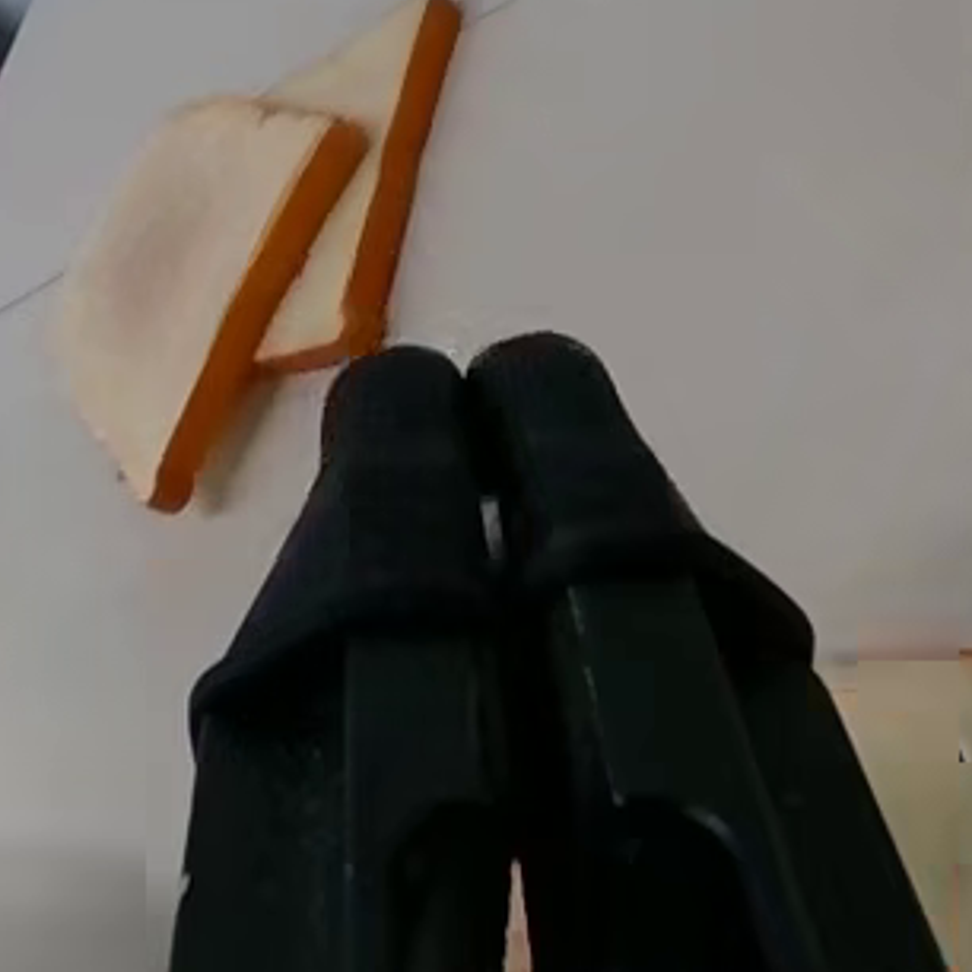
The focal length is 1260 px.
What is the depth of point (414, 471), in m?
0.08
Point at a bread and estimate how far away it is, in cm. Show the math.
Position in the image: (176, 287)
Edge pixels: (100, 440), (271, 103)
Span in the image = √((271 - 100)² + (440 - 103)²) = 378 px
Physical span ≈ 10.7 cm
Distance from the camera = focal length × physical span / span in the image = 1260 × 10.7 / 378 = 35.7 cm
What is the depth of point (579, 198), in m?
0.26
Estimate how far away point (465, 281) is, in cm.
28.2
